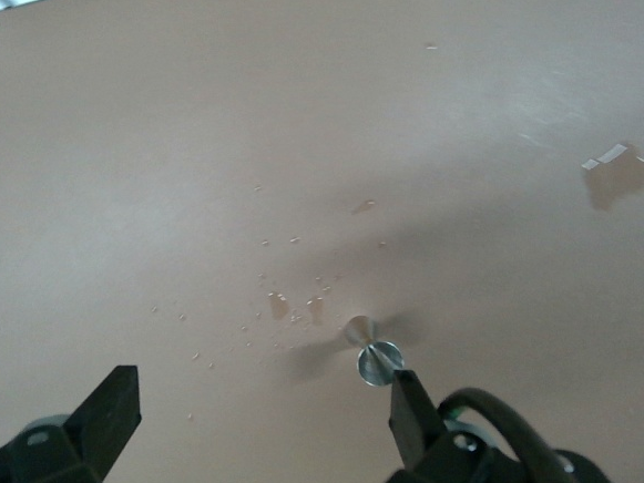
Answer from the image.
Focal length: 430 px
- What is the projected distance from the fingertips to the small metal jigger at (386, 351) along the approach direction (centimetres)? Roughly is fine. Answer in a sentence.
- Looking down the gripper's axis, the fingertips are behind the small metal jigger at (386, 351) by 29 cm.
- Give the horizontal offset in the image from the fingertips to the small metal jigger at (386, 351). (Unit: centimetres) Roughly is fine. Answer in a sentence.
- Taken left-right from the claw, the small metal jigger at (386, 351) is located 11 cm to the right.
